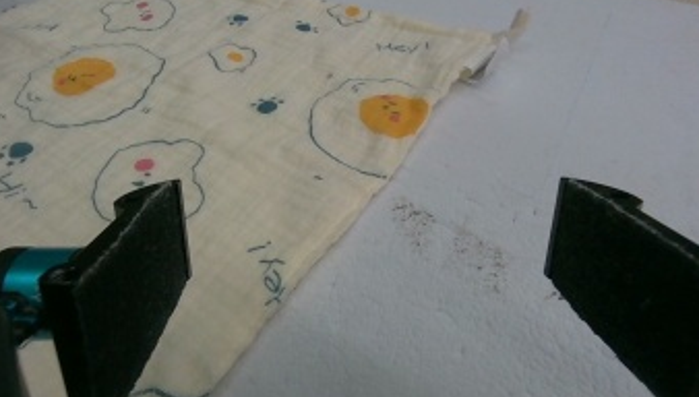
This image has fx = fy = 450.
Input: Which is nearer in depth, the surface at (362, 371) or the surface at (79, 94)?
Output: surface at (362, 371)
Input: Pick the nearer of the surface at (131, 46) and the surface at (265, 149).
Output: surface at (265, 149)
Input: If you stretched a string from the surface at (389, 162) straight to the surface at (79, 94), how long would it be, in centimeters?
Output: 17.4
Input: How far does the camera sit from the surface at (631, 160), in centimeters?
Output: 21.5
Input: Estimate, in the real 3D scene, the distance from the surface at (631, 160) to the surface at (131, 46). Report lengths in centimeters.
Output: 28.3
